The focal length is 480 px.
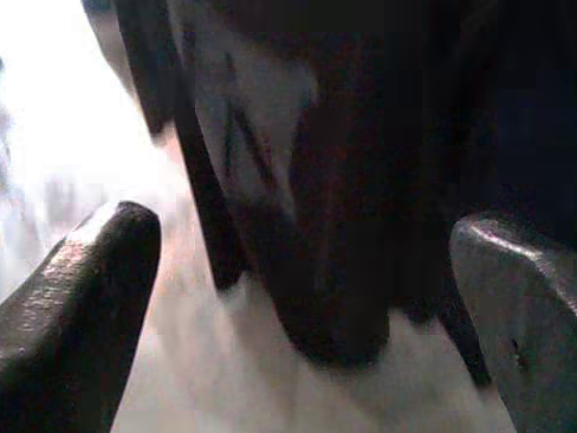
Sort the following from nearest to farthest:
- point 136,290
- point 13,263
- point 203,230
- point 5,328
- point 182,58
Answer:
point 5,328 → point 136,290 → point 182,58 → point 203,230 → point 13,263

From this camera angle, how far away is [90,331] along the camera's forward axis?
0.067m

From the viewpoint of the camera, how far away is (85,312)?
0.216ft

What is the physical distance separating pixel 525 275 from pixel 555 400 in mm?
18

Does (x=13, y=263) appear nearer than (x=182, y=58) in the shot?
No

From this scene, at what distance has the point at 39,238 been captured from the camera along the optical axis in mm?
1094

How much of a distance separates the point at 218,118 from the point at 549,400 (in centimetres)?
50.4

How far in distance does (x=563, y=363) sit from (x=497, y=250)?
0.074 feet

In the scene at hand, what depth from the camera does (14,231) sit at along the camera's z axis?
111.7 centimetres

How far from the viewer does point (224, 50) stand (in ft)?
1.507

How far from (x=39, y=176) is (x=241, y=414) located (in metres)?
0.842

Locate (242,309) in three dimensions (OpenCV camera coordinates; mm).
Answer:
(-88, 176, 925)

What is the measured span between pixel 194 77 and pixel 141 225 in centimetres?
45.5

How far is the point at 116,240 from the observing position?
80mm

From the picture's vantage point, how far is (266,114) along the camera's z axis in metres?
0.486

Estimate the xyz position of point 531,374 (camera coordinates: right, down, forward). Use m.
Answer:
(0.037, 0.024, 0.074)

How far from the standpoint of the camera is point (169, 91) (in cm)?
55.2

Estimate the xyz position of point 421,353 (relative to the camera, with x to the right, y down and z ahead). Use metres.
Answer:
(0.235, 0.241, 0.866)

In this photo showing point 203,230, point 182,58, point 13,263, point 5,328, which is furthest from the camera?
point 13,263

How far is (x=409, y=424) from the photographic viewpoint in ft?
2.656

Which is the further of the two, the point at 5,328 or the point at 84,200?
the point at 84,200

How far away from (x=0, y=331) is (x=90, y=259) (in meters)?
0.016

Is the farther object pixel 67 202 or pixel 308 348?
pixel 67 202
